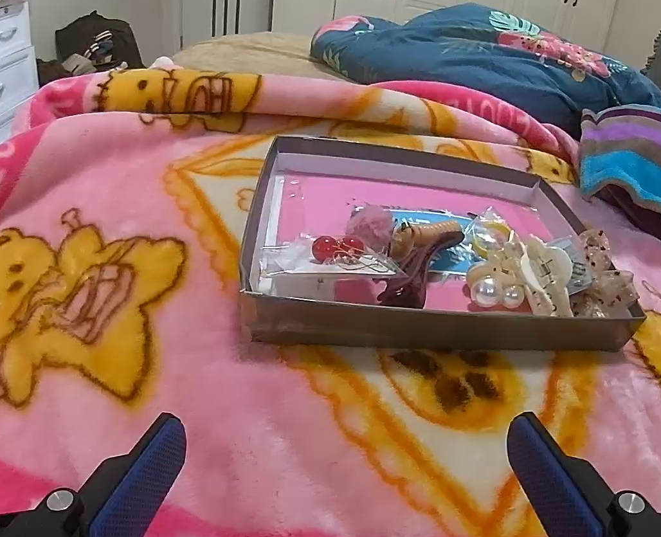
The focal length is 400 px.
Which of the two, the spot at pixel [568, 117] or the spot at pixel [505, 377], is further from the camera? Answer: The spot at pixel [568, 117].
How far away from the viewer does the spot at pixel [122, 47] sit (centimetres)? Answer: ~165.6 cm.
Distance from camera to the spot at pixel [401, 207]: does it exceed 88 cm? Answer: No.
I need the actual distance from the spot at pixel [7, 341] to the spot at pixel [401, 207], not the on-screen one. Report lengths in centimetres. Answer: ~34.8 cm.
Tell me the distance from the viewpoint to the spot at pixel [552, 337]. Report lengths in centimetres. Answer: ~24.0 cm.
what is distance of the spot at pixel [461, 332] to the camera
Report lengths in centimetres. Answer: ~23.0 cm.
What's the distance from my viewpoint to the spot at pixel [7, 341] (centimetres)? Answer: ~19.6 cm.
